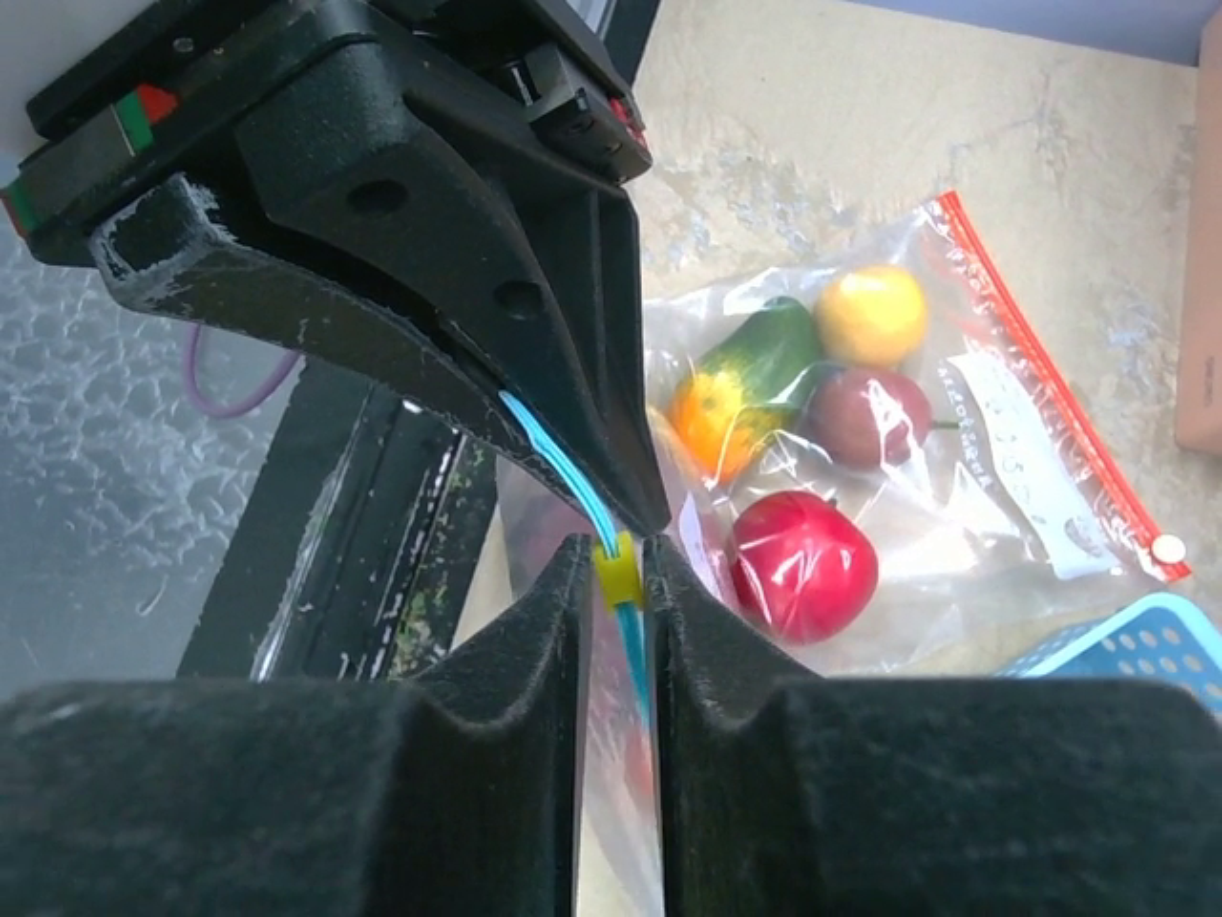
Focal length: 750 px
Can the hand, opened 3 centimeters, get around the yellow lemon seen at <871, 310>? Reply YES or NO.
NO.
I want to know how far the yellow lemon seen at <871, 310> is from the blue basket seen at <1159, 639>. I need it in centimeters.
21.8 centimeters.
